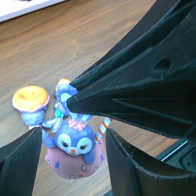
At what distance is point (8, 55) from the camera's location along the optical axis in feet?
1.083

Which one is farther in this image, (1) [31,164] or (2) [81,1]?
(2) [81,1]

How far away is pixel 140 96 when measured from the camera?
0.350ft

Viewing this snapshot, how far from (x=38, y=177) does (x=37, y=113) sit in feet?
0.365

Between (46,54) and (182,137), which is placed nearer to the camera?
(182,137)

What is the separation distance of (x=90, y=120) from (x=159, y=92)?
0.829ft

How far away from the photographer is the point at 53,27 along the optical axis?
367 mm

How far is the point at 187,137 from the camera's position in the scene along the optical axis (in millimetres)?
114

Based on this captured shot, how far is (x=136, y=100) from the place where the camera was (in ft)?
0.358

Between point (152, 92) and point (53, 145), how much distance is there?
0.097 m

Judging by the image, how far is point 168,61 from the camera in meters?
0.072

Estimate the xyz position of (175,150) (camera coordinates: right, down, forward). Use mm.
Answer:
(157, 107, 379)

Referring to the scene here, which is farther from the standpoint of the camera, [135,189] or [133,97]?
[133,97]

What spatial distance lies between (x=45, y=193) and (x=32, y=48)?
26.5cm

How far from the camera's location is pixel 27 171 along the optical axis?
0.103 metres

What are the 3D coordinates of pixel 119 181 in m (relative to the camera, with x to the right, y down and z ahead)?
(0.011, 0.044, 0.096)

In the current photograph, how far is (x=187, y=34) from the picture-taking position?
6.4cm
